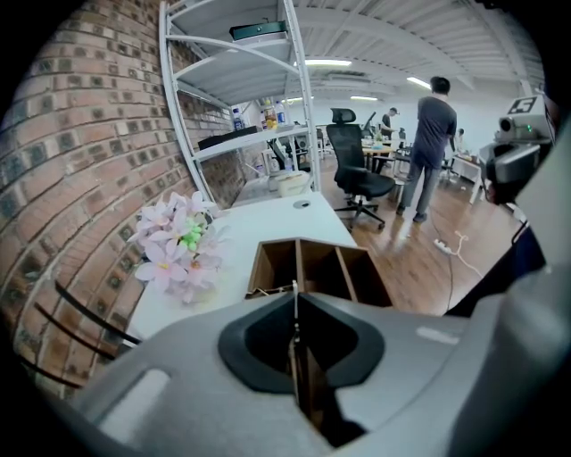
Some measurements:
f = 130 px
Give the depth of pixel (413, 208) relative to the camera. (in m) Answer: around 1.506m
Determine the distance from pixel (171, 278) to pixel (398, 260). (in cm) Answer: around 142.5cm
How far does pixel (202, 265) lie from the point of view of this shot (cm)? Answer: around 18.1cm
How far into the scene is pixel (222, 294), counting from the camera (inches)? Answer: around 9.5in
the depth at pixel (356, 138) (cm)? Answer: around 120.1cm
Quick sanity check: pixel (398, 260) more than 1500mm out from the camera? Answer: no
